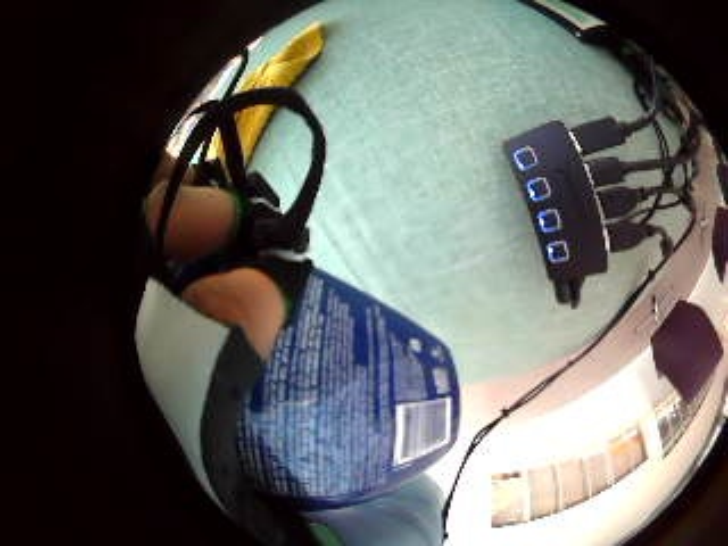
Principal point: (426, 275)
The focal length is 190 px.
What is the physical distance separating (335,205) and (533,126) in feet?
0.533

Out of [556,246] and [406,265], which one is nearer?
[556,246]

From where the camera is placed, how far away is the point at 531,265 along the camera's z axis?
13.8 cm

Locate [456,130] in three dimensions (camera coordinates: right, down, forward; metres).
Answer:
(0.019, -0.096, 0.099)

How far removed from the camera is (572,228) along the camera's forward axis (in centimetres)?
8.6

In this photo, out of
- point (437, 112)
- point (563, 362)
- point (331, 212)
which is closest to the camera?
point (437, 112)

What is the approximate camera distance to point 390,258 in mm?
155

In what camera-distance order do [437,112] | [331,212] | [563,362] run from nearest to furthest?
1. [437,112]
2. [331,212]
3. [563,362]

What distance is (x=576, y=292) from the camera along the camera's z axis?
0.349 ft

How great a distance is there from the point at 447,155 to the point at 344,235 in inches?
4.14

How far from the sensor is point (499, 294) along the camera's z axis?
157 mm

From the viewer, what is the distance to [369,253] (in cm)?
15.6

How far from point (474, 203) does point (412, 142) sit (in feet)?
0.201

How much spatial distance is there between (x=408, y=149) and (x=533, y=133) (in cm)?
8.2

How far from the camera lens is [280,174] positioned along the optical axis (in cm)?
12.8

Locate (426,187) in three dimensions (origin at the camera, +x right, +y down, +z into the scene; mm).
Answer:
(0, -61, 122)

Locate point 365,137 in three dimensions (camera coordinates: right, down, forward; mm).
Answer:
(-45, -101, 108)

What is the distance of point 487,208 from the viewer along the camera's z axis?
0.122 metres

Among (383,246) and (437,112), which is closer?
(437,112)

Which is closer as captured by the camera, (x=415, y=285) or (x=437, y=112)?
(x=437, y=112)

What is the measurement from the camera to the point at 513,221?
12.4cm

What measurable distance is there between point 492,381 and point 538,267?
0.185 metres

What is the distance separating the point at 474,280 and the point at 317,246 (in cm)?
15.0
